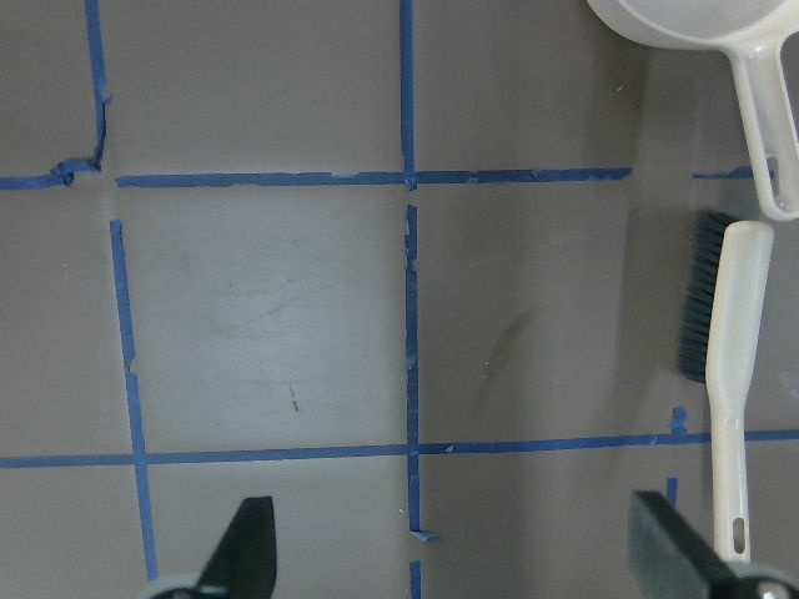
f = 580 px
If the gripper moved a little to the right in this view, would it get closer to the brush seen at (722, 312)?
yes
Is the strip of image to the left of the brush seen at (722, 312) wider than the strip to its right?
yes
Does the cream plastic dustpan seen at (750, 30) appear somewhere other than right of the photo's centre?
no
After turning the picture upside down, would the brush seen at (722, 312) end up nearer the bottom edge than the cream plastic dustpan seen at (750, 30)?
no
